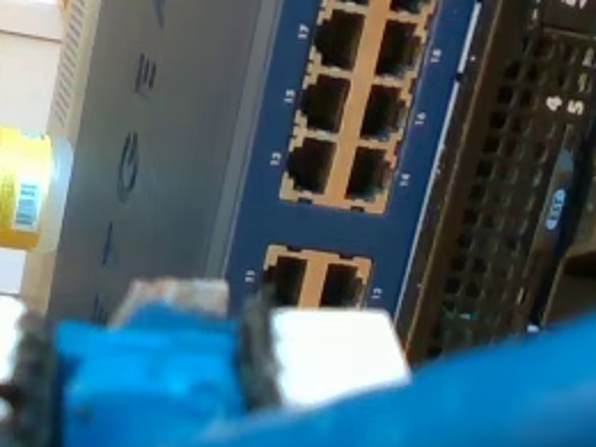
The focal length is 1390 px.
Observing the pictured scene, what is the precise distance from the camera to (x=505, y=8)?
0.310 meters

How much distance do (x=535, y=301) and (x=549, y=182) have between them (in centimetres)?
2.8

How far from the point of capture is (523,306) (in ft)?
1.078

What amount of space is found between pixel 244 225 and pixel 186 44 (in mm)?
79

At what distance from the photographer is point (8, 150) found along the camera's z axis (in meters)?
0.767

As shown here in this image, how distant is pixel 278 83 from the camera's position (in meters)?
0.307

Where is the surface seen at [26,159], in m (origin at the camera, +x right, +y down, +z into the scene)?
(-0.150, -0.036, 0.769)

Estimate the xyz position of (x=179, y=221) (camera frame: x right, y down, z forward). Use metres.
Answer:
(-0.030, -0.001, 0.358)

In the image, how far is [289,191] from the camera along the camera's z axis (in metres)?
0.314

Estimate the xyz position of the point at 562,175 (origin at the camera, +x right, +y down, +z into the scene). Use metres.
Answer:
(0.059, -0.010, 0.320)

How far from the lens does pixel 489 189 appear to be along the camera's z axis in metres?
0.320

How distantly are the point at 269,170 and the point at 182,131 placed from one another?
0.204 ft

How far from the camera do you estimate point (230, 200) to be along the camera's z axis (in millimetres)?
318

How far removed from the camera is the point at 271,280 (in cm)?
31.8

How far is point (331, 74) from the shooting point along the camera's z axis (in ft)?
1.017

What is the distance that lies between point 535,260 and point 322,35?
0.071m
